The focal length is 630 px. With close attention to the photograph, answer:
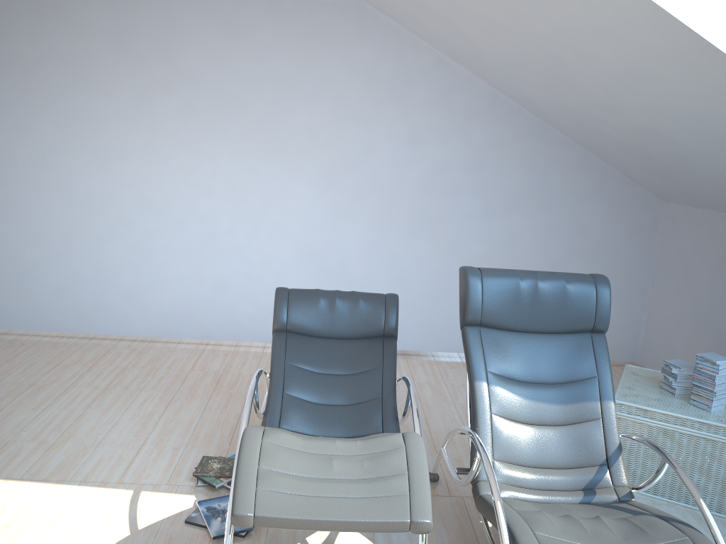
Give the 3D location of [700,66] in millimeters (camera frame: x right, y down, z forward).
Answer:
(1402, -855, 2610)

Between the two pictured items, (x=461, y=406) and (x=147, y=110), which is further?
(x=147, y=110)

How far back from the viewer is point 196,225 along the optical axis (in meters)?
5.32

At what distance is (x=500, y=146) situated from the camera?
5.29 meters

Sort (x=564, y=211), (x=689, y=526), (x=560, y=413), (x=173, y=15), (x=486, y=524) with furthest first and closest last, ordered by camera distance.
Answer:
(x=564, y=211)
(x=173, y=15)
(x=560, y=413)
(x=486, y=524)
(x=689, y=526)

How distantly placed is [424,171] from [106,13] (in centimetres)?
283

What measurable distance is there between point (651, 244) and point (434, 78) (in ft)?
7.84

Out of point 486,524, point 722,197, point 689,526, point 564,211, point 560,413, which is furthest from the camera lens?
point 564,211

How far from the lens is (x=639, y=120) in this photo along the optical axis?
3.74 m

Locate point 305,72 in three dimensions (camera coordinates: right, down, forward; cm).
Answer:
(-46, -162, 511)

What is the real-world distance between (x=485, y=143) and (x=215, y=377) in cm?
290

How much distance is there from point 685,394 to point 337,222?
2934 millimetres

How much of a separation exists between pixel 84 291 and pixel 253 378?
119 inches

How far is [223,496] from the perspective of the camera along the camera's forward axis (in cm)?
317

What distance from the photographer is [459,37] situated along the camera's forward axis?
438 centimetres

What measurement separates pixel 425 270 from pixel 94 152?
2.93m

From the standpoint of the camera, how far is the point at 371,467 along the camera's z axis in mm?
2233

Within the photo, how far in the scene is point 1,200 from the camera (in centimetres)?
521

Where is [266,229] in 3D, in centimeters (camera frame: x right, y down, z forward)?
(-82, -36, 535)

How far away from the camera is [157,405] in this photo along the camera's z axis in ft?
13.9

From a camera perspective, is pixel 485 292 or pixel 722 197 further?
pixel 722 197

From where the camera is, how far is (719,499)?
335cm
